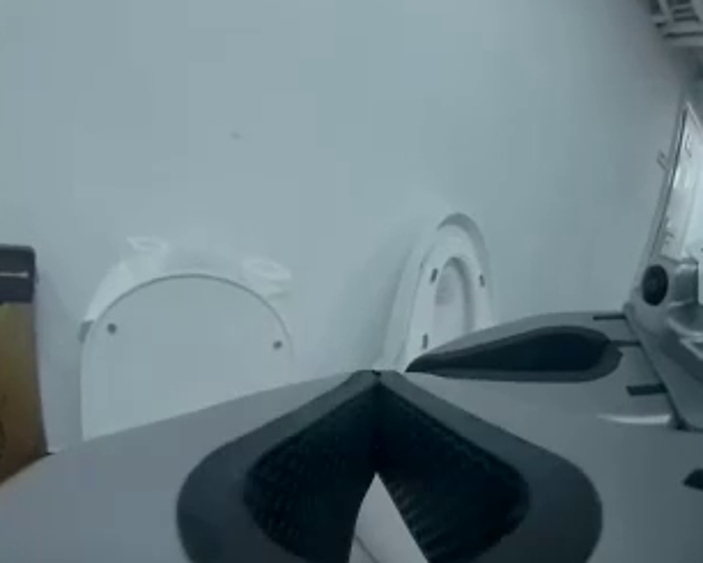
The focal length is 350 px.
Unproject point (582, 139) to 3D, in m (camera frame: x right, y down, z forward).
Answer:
(1.052, -0.605, 1.284)

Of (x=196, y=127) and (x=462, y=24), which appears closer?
(x=196, y=127)

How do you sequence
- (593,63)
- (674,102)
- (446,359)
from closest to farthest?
1. (446,359)
2. (593,63)
3. (674,102)

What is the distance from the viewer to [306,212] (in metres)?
0.884

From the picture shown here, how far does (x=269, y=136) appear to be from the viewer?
2.515 ft

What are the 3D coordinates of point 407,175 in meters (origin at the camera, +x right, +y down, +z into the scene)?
(0.165, -0.306, 0.970)

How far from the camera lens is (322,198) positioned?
2.909 ft

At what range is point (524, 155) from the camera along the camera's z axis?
45.34 inches

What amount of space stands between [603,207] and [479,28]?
1251 mm

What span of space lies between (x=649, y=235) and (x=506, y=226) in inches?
69.56

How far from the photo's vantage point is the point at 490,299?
110.7 cm

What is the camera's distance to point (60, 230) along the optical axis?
0.657 m

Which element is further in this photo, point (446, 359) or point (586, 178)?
point (586, 178)

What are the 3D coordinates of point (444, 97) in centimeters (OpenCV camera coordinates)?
(28.1, -54.6, 91.6)

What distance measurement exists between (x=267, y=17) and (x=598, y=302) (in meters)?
2.265

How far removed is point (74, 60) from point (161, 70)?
0.193m

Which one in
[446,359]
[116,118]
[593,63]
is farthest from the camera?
[593,63]

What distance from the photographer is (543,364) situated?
0.536 feet

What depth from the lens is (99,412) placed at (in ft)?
1.752

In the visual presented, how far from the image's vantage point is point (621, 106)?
1.363 meters

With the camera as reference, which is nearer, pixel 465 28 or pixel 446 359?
pixel 446 359

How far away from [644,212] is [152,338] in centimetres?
270.2

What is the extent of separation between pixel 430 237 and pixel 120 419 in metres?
0.828
